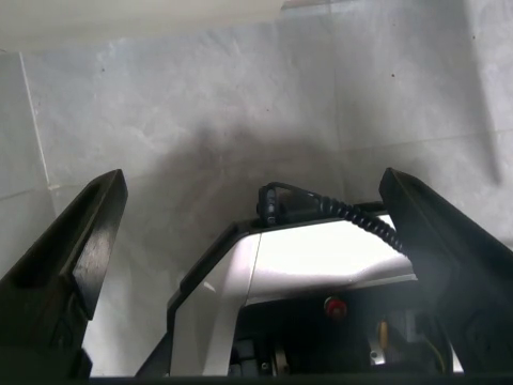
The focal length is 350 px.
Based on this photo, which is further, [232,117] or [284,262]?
[232,117]

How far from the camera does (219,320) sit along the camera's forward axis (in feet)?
1.51

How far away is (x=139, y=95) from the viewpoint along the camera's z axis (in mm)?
598

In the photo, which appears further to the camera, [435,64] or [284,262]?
[435,64]

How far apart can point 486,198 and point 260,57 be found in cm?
54.4

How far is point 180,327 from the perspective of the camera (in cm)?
46.3

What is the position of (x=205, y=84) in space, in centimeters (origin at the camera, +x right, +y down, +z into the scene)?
(-9.1, -19.1, 61.1)

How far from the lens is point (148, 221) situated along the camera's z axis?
651mm

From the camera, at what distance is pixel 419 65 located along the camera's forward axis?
654 mm

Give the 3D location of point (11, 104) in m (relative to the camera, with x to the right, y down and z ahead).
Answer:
(-0.389, -0.140, 0.521)

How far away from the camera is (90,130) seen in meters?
0.59

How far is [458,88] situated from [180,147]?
1.722ft

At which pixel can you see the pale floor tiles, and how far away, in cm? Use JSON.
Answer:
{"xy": [208, 118], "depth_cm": 62.2}

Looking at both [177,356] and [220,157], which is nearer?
[177,356]

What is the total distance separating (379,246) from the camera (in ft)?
1.57

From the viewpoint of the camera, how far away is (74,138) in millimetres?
594

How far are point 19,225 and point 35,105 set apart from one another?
21.0 centimetres

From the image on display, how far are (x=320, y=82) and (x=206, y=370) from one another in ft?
1.65
